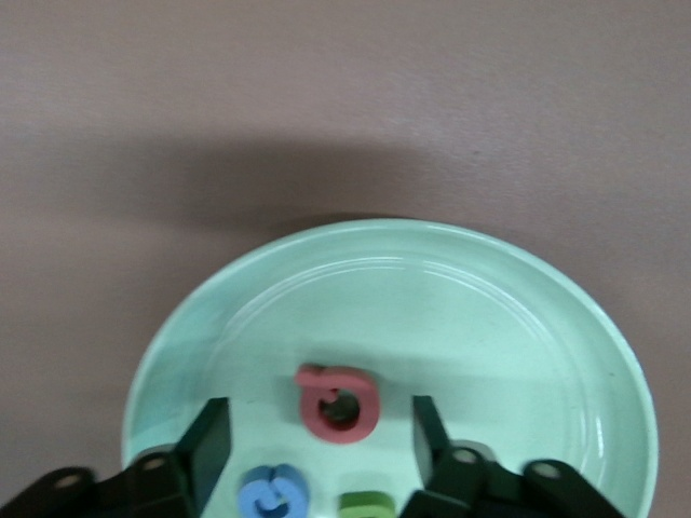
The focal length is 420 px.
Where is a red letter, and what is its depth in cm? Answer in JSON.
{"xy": [337, 403], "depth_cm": 17.3}
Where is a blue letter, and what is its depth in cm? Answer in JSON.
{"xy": [272, 495], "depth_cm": 17.8}
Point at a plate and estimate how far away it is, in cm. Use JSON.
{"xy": [518, 292], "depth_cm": 15.3}
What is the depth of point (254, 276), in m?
0.149
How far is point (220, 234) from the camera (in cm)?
16.2
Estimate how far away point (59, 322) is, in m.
0.172
